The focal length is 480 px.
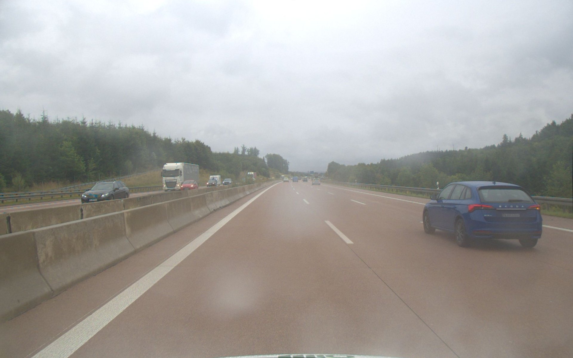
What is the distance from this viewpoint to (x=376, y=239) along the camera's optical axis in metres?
11.9

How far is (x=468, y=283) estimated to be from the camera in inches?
280

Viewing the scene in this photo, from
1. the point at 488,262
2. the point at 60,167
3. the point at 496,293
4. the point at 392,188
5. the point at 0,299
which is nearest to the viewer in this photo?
the point at 0,299

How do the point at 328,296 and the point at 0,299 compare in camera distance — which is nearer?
the point at 0,299

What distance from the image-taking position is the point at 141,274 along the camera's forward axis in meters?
7.54

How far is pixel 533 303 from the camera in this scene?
19.5 feet

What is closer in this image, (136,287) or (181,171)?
(136,287)

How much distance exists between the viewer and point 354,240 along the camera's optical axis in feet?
38.5

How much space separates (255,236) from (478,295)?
695 cm

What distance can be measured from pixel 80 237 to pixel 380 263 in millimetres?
5004

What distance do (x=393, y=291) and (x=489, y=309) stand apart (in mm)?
1303

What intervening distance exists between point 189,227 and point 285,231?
3035 mm

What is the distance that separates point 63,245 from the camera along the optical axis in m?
6.75

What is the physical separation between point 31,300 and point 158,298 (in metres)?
1.42

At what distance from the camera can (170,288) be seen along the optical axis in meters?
6.52

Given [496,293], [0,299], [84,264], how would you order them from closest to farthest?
[0,299], [496,293], [84,264]

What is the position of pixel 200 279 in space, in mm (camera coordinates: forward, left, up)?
(7140, 1341, -1468)

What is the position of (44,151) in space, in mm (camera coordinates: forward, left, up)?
(75745, 38747, 3747)

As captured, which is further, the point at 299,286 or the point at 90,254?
the point at 90,254

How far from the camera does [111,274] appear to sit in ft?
24.4

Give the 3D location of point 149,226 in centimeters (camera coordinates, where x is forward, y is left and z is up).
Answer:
(1115, 328, -112)

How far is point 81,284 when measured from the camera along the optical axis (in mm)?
6745

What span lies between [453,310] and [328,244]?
5474mm
